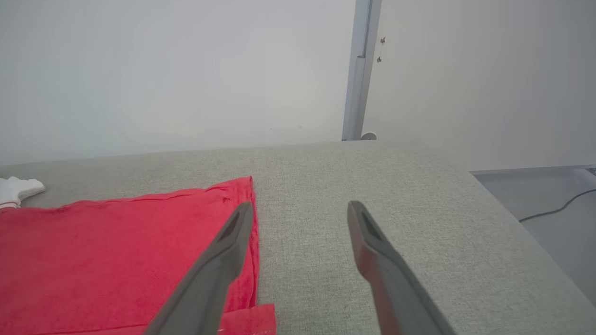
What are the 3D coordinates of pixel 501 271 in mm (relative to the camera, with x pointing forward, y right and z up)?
(206, 184, -94)

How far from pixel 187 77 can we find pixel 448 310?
21.89 inches

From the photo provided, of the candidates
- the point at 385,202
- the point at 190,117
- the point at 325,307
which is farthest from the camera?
the point at 190,117

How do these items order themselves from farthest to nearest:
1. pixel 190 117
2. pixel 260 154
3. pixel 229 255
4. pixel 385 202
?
1. pixel 190 117
2. pixel 260 154
3. pixel 385 202
4. pixel 229 255

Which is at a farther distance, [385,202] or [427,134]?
[427,134]

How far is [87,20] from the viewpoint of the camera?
1.298ft

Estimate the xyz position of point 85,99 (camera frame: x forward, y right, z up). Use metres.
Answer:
(0.477, -0.453, 0.146)

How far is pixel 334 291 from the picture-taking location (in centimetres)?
19.7

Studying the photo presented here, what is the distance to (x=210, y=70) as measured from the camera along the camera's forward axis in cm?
48.5

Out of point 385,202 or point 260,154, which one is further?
point 260,154

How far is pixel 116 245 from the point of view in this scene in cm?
23.0

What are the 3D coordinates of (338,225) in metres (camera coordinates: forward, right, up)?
(0.254, 0.044, -0.063)

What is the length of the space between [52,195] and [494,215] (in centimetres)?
57.0

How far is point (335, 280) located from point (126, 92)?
551mm

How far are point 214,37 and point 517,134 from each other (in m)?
0.899

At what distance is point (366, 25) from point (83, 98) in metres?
0.613

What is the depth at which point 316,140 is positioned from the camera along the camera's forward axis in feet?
2.038

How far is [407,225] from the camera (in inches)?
9.91

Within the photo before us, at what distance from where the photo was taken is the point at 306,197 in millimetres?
289

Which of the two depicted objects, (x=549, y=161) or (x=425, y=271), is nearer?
(x=425, y=271)

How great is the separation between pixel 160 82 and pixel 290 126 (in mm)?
300

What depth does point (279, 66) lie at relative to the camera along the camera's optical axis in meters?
0.500

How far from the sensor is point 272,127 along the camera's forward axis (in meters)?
0.583
